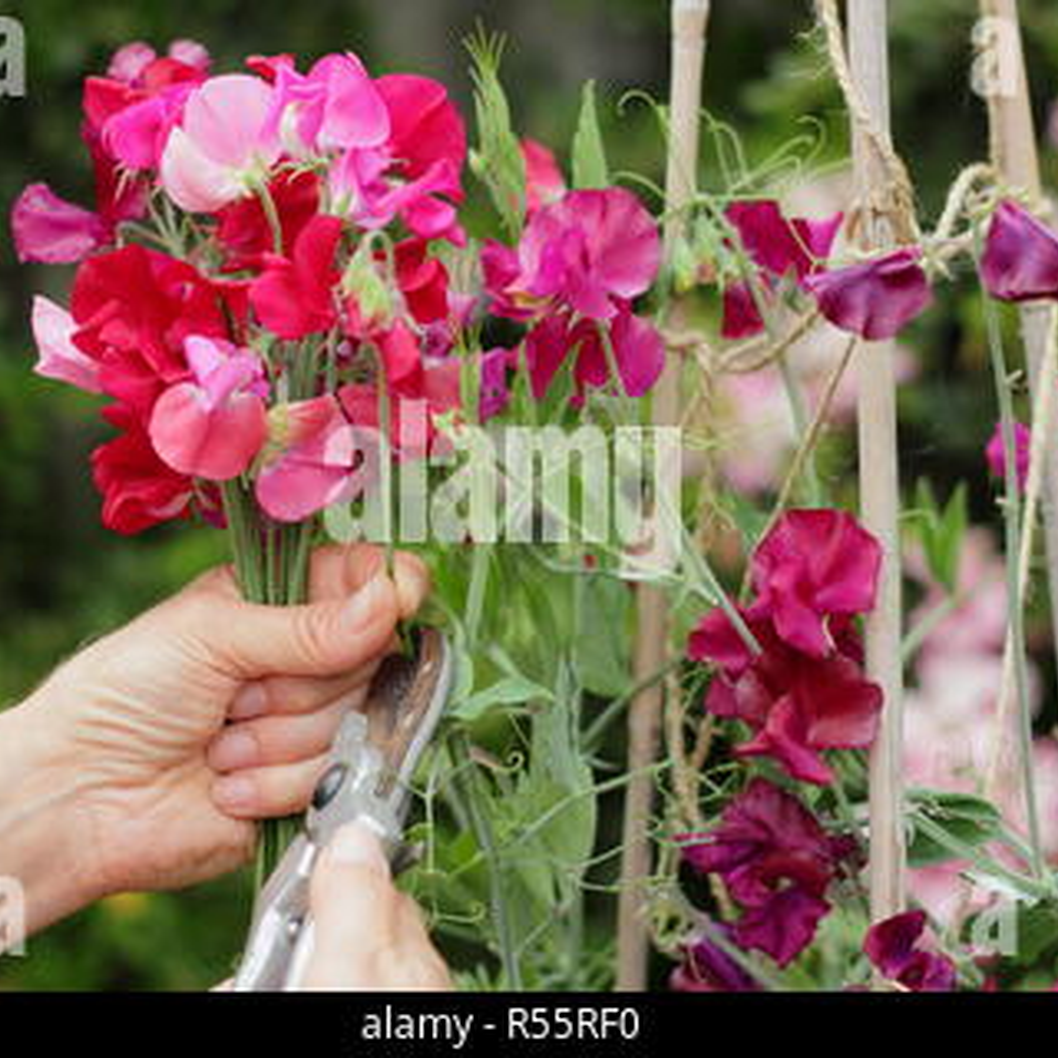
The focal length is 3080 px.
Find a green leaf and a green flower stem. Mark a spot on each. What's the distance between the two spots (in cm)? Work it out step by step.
Green leaf: pixel (497, 133), depth ≈ 110.5 cm
Green flower stem: pixel (1016, 596), depth ≈ 108.2 cm
Offset across the image ≈ 24.7 cm
Depth offset = 110.5 - 108.2 = 2.3 cm
Total distance = √(offset across the image² + depth offset²) = √(24.7² + 2.3²) = 24.8 cm
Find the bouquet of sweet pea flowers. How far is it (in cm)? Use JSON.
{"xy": [252, 292], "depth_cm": 101.3}
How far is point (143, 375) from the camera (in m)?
1.036
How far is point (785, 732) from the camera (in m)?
1.058
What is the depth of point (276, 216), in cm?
103.1
